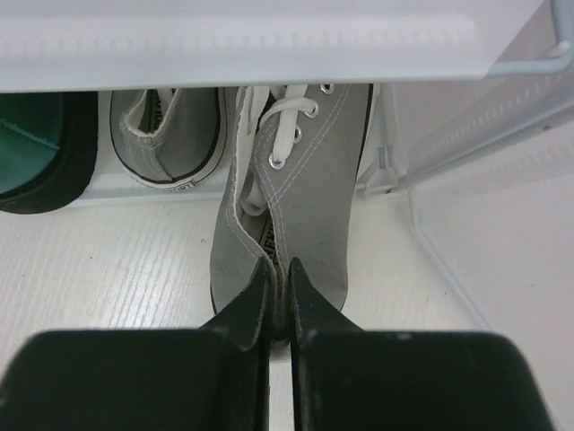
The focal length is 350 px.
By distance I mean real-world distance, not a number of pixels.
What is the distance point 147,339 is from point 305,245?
0.423 ft

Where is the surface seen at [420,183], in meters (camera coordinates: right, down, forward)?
(0.072, -0.018, 0.187)

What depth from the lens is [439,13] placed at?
9.4cm

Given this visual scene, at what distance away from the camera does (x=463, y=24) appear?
9.5 centimetres

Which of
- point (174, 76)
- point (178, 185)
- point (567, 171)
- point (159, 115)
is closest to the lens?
point (174, 76)

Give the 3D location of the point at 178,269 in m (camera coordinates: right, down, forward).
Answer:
(-0.070, 0.035, 0.229)

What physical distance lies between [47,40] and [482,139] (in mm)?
142

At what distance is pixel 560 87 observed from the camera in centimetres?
10.0

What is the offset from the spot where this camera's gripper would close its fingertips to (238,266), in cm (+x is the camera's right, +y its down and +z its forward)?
(-1.9, 0.1, 0.6)

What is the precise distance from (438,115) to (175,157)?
130mm

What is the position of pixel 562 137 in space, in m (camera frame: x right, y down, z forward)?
(0.081, -0.023, 0.102)

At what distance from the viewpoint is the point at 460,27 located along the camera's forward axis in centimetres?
9.5

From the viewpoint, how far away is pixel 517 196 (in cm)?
25.3

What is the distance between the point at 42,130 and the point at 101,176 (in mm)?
50

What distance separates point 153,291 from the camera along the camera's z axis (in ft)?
0.742

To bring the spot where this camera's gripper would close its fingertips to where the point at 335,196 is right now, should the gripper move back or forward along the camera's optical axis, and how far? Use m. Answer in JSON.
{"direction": "forward", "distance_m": 0.025}

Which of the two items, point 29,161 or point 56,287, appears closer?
point 29,161

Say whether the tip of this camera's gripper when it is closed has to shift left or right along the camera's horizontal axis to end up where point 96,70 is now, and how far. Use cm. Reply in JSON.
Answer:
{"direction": "left", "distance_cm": 4.3}

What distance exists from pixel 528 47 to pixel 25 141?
0.200 m

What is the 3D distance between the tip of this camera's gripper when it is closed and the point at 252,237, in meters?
0.019

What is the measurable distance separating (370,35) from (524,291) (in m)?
0.236

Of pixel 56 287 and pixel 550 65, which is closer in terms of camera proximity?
pixel 550 65

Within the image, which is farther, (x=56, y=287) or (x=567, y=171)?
(x=56, y=287)

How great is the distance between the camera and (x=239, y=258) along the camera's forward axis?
0.153 metres

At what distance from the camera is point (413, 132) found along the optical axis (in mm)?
195

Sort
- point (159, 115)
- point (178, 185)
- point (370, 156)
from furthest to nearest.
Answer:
point (370, 156) → point (178, 185) → point (159, 115)

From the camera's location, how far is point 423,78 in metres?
0.092
